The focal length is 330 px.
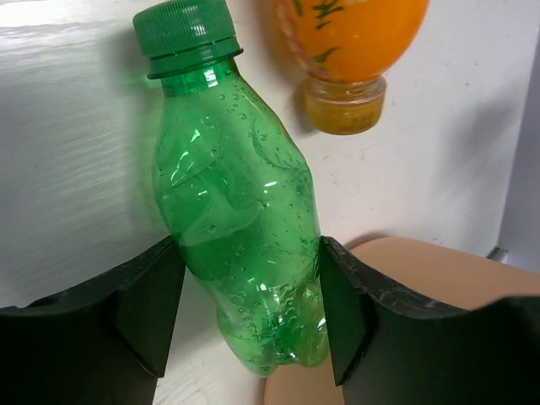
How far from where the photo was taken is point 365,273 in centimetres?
9.8

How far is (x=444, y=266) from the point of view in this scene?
212 mm

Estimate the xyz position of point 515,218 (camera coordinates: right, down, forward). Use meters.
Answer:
(0.435, 0.021, 0.565)

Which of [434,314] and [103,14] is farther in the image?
[103,14]

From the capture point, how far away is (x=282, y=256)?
4.52 inches

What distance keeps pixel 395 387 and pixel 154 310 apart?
0.07 meters

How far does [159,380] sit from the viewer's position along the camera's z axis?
0.565 ft

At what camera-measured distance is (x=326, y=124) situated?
0.16 m

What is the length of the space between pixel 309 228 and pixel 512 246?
645mm

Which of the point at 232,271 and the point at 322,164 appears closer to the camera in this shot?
the point at 232,271

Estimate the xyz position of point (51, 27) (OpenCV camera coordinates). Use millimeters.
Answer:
(-68, -57, 104)

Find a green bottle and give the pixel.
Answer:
(237, 219)

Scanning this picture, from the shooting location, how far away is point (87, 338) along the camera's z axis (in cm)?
6.7

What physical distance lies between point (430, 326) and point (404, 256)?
19.9 cm

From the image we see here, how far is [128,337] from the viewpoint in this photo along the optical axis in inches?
3.40

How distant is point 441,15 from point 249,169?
0.24m

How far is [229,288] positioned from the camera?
11.8 centimetres

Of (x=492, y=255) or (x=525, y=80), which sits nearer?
(x=525, y=80)
